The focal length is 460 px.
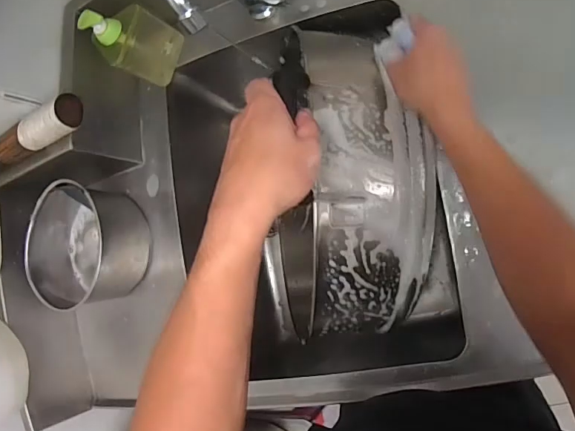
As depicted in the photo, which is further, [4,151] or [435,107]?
[4,151]

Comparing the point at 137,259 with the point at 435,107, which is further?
the point at 137,259

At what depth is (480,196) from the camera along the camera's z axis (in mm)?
337

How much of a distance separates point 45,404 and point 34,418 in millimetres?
32

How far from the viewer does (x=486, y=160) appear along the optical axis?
325 millimetres

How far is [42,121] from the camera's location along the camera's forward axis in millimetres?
488

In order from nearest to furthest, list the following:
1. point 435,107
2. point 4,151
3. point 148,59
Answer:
point 435,107, point 4,151, point 148,59

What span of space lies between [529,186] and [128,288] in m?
0.53

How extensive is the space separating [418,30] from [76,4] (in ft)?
1.54

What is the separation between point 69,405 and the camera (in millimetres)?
655

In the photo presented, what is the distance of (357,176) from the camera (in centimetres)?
41.2

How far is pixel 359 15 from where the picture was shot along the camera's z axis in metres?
0.57

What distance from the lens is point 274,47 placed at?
62.3 centimetres

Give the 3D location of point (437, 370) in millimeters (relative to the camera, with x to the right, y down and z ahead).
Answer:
(169, 177, 483)

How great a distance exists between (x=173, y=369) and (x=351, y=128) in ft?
0.86

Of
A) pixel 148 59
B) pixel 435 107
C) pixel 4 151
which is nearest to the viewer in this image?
pixel 435 107

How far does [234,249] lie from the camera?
0.29 metres

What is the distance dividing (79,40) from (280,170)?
0.45 meters

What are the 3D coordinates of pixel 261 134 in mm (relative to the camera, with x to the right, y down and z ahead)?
(-19, -55, 312)

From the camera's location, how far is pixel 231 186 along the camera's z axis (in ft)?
1.00

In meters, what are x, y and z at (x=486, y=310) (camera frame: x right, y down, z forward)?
(0.224, 0.107, 0.475)

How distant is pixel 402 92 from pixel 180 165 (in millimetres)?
366
